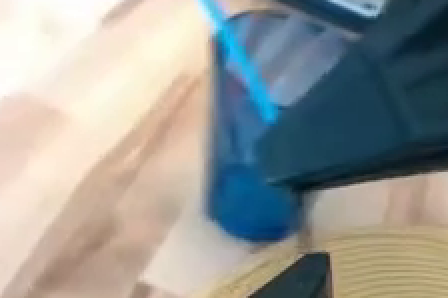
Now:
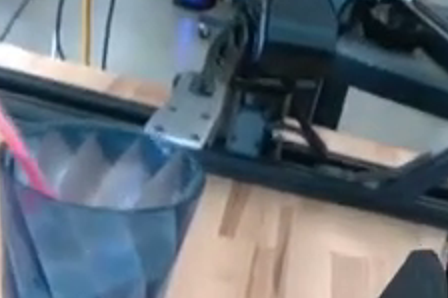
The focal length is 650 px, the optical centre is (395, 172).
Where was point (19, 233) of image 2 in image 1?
[225, 111]
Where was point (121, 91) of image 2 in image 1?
out of view
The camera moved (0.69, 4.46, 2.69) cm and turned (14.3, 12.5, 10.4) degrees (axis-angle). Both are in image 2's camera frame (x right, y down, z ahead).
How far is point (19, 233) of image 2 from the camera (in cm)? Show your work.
Match in image 1: (225, 111)
Lens distortion: too large to triangulate
Depth by eye ≈ 27.1 cm
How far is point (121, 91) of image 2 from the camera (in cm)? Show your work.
Match in image 1: out of view, so can't triangulate
Depth by eye ≈ 65.9 cm
